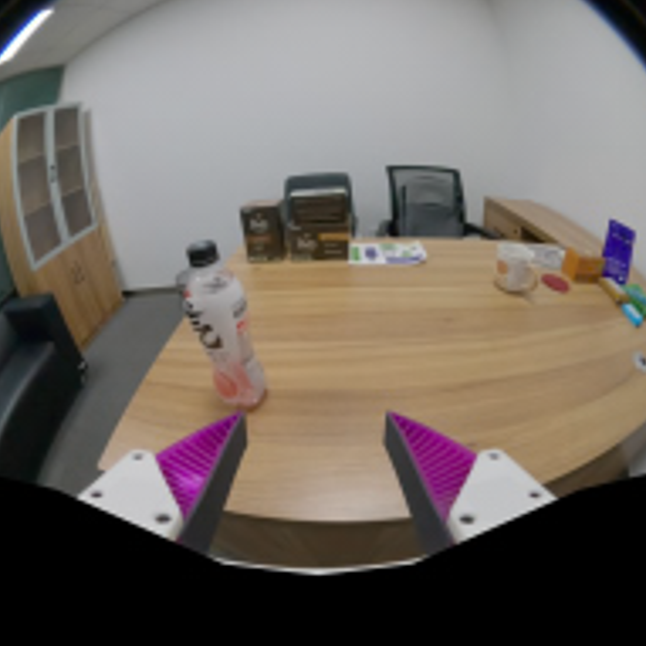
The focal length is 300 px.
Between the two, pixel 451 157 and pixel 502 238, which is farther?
pixel 451 157

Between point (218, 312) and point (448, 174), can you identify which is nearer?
point (218, 312)

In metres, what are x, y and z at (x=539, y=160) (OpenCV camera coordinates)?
(1.376, -0.991, 1.246)

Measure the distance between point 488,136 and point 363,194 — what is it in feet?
3.258

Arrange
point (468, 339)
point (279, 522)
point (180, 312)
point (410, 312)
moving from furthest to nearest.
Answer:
1. point (180, 312)
2. point (410, 312)
3. point (468, 339)
4. point (279, 522)

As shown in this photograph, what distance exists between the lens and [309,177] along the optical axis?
58.63 inches

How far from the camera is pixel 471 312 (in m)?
0.501

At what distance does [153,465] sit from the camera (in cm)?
8.8

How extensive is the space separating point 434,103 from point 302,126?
2.814ft

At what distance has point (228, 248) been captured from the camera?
1975 mm

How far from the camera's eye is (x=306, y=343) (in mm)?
468

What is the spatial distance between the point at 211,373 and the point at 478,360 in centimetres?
40.4

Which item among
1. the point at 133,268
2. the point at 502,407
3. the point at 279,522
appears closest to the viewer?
the point at 279,522

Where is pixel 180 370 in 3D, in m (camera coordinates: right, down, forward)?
(-0.225, 0.078, 0.430)

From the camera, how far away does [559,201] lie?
1.174 meters

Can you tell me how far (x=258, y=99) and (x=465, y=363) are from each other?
72.34 inches

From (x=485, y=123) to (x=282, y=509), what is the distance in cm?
217.3

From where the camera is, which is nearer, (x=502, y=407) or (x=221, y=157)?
(x=502, y=407)

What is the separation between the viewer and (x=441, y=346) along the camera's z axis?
17.17 inches

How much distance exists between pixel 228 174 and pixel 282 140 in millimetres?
418

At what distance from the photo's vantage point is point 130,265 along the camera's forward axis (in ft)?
6.729

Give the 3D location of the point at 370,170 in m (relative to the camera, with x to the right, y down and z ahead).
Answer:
(0.299, -0.943, 1.655)

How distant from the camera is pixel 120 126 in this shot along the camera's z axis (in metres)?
1.392
